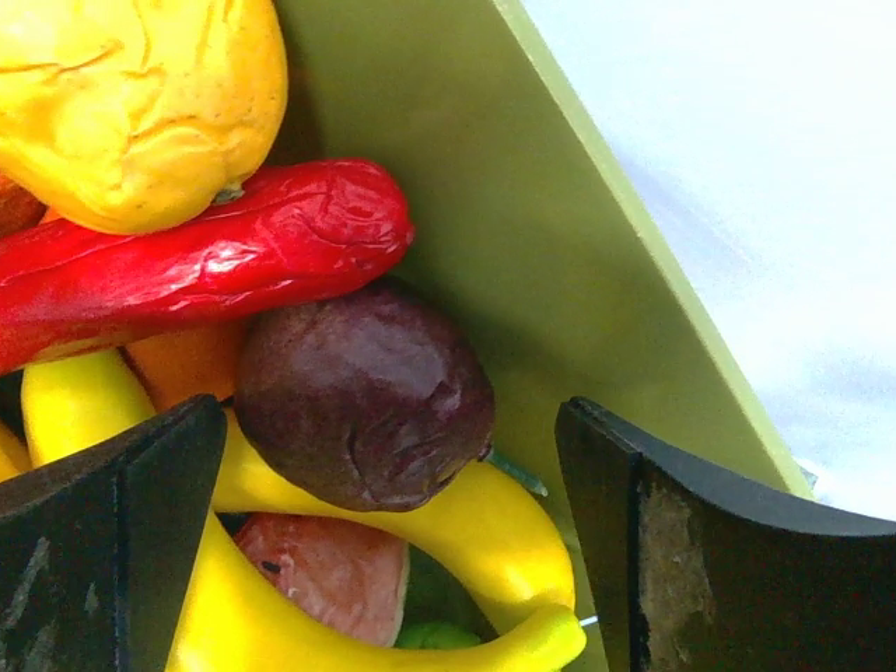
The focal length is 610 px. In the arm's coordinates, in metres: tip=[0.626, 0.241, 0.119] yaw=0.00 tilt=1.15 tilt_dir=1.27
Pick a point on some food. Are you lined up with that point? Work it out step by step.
Food: at (363, 402)
Going straight down, the gripper lands at: (386, 409)
Error right in the picture ≈ -0.012 m
Error up in the picture ≈ 0.001 m
Picture right, in the arm's axes = (cos(yaw), sin(yaw)) = (cos(0.00), sin(0.00)) = (1.000, 0.000)
Picture up, in the arm's axes = (-sin(yaw), cos(yaw)) = (0.000, 1.000)
Move = error right * picture right + error up * picture up = -0.012 * (1.000, 0.000) + 0.001 * (0.000, 1.000) = (-0.012, 0.001) m
Target = tip + move = (0.626, 0.241) + (-0.012, 0.001) = (0.614, 0.242) m
Length of the move = sqrt((-0.012)^2 + 0.001^2) = 0.012 m
Lined up (within 0.02 m)? 0.012 < 0.02, so yes
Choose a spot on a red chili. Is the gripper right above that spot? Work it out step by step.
Red chili: at (63, 290)
Going straight down, the gripper lands at: (386, 409)
Error right in the picture ≈ -0.072 m
Error up in the picture ≈ 0.021 m
Picture right, in the arm's axes = (cos(yaw), sin(yaw)) = (cos(0.00), sin(0.00)) = (1.000, 0.000)
Picture up, in the arm's axes = (-sin(yaw), cos(yaw)) = (0.000, 1.000)
Move = error right * picture right + error up * picture up = -0.072 * (1.000, 0.000) + 0.021 * (0.000, 1.000) = (-0.072, 0.021) m
Target = tip + move = (0.626, 0.241) + (-0.072, 0.021) = (0.554, 0.262) m
Length of the move = sqrt((-0.072)^2 + 0.021^2) = 0.075 m
Lined up (within 0.02 m)? 0.075 >= 0.02, so no
